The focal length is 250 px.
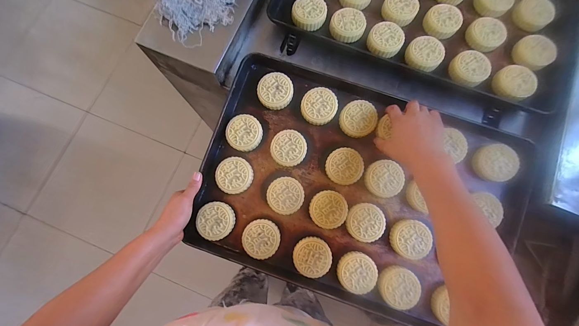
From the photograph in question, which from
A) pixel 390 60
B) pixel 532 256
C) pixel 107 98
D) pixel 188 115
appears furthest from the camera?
pixel 188 115

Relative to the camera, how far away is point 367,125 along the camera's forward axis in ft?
1.616

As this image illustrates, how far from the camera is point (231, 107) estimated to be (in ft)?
1.690

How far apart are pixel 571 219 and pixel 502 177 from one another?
36.5 centimetres

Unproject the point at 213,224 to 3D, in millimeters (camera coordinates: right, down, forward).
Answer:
(-143, 116, 479)

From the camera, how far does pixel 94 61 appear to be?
1587 mm

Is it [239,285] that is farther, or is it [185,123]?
[185,123]

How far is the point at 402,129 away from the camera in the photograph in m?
0.426

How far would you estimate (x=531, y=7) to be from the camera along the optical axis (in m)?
0.528

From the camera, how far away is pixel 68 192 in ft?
4.641

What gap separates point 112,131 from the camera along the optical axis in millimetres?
1477

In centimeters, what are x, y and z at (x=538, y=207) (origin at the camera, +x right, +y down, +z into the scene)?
(69.9, 12.6, 71.1)

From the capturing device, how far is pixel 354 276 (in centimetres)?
46.9

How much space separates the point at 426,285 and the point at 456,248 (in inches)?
9.33

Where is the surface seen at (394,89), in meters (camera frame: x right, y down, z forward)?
(0.222, -0.156, 0.536)

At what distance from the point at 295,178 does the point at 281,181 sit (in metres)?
0.032

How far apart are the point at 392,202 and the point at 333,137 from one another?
17.6 cm

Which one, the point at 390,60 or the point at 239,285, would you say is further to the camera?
the point at 239,285

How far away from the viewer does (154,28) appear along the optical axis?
50.1 cm

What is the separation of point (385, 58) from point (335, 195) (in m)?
0.303

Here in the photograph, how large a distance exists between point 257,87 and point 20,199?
5.150 ft

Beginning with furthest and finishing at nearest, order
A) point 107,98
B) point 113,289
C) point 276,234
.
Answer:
1. point 107,98
2. point 276,234
3. point 113,289

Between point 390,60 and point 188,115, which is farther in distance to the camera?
point 188,115
